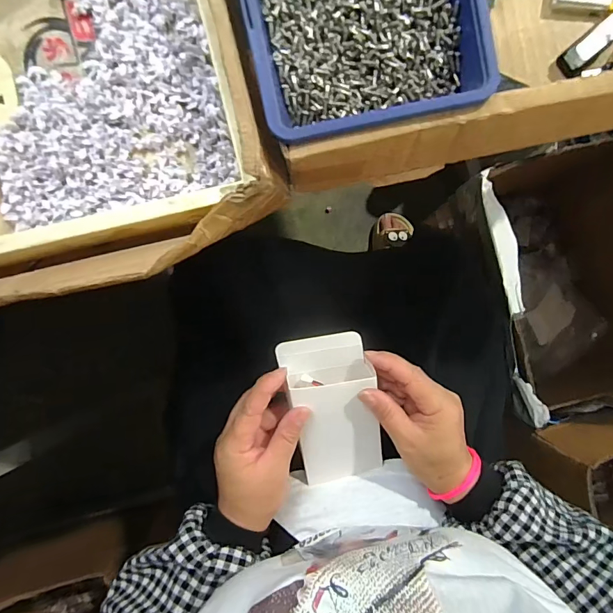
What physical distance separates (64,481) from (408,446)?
981mm

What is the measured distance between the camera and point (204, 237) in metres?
0.24

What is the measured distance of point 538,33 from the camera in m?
0.27

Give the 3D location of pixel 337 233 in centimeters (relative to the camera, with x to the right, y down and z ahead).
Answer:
(8.4, -18.1, 102.9)

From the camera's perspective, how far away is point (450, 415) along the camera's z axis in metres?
0.31

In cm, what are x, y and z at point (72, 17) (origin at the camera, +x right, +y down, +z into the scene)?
(-14.2, -17.7, 27.1)

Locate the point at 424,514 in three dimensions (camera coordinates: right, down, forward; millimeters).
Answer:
(104, 182, 339)

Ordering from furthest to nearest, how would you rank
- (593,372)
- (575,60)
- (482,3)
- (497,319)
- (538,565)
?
(593,372)
(497,319)
(538,565)
(575,60)
(482,3)

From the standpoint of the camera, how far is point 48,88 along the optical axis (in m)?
0.26

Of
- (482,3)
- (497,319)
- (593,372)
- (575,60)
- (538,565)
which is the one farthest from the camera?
(593,372)

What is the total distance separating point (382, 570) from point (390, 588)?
1.1cm

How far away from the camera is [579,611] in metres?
0.26

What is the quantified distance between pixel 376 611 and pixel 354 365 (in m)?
0.17

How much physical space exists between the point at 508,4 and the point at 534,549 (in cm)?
38.5

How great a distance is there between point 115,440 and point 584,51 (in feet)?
3.77

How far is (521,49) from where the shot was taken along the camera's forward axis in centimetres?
26.8

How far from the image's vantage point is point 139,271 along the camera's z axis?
24.5 centimetres

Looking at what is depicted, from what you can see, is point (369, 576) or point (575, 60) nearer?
point (369, 576)

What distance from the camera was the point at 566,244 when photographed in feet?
2.85

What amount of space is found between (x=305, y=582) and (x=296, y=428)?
11.1 centimetres

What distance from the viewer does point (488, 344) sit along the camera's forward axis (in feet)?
1.68

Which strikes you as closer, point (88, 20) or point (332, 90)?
point (332, 90)

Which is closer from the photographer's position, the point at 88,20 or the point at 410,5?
the point at 410,5
